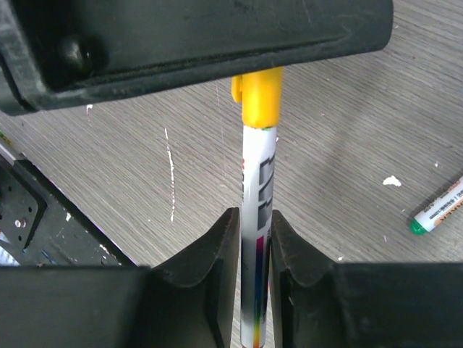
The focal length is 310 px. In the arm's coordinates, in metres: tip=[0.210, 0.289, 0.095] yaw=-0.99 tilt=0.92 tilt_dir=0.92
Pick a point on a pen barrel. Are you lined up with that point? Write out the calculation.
Pen barrel: at (260, 138)
Going straight down, the gripper lands at: (298, 200)
Error right in the image ≈ 0.026 m, after correcting for the viewing angle (in raw pixels, the point is left of the landing spot)
Error up in the image ≈ 0.031 m
Image right, in the arm's axes = (cos(yaw), sin(yaw)) = (cos(-0.99), sin(-0.99)) = (0.549, -0.836)
Image up, in the arm's axes = (-sin(yaw), cos(yaw)) = (0.836, 0.549)
Move = error right * image right + error up * image up = 0.026 * (0.549, -0.836) + 0.031 * (0.836, 0.549) = (0.040, -0.005) m
New position = tip + move = (0.210, 0.289) + (0.040, -0.005) = (0.250, 0.284) m
Length of the move = sqrt(0.040^2 + (-0.005)^2) = 0.040 m
Lined up (within 0.02 m)? 0.040 >= 0.02, so no
